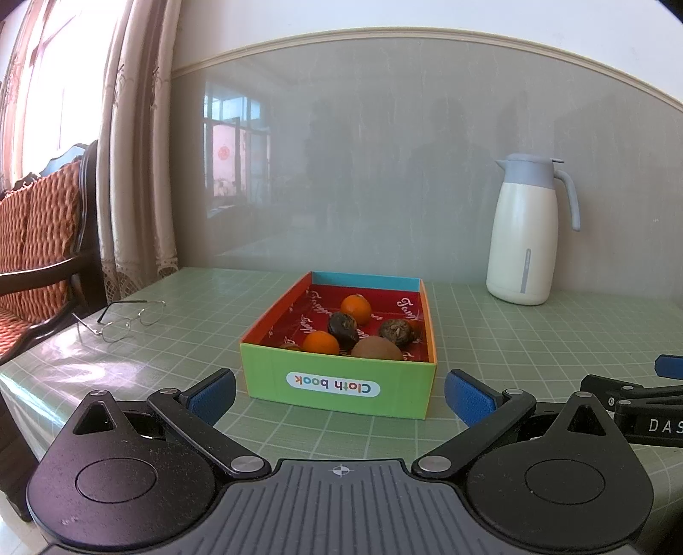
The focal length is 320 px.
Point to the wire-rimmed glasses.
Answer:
(122, 320)

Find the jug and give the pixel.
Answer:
[525, 239]

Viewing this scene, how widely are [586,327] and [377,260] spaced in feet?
1.420

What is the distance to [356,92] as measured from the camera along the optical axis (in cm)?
56.7

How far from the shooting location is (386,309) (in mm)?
471

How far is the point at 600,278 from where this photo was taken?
1.820ft

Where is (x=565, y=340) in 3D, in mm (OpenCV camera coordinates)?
(322, 65, 377)

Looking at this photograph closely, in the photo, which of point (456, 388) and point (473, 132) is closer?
point (456, 388)

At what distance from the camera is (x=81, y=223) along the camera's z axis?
65.3 centimetres

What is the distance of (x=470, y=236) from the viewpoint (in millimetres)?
609

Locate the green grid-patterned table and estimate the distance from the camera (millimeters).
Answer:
(534, 342), 377 millimeters

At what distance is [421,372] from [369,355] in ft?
0.203

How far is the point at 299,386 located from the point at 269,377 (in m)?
0.027

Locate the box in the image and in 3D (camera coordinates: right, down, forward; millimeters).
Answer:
(337, 387), at (-3, 75, 254)

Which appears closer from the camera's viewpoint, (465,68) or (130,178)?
(465,68)

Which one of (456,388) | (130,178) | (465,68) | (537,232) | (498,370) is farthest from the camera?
(130,178)

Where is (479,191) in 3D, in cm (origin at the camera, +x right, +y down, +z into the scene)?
(27.6, -20.8, 57.7)

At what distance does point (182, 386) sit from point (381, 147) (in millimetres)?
553

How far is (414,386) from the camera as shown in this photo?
241mm

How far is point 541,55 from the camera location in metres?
0.438

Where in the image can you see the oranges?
(355, 308)

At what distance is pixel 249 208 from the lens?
27.39 inches
